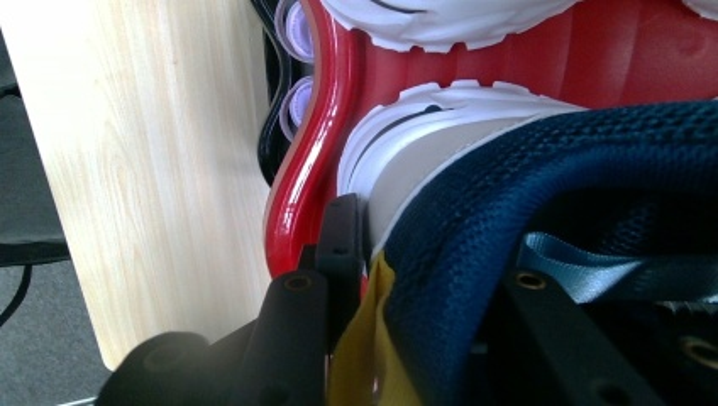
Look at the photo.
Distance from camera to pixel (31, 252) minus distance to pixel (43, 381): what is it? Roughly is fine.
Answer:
-613 mm
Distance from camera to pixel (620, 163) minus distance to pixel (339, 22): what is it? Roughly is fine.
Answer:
-66 mm
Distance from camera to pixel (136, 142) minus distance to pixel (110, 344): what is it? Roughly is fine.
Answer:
-69 mm
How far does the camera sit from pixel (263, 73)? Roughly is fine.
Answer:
424 mm
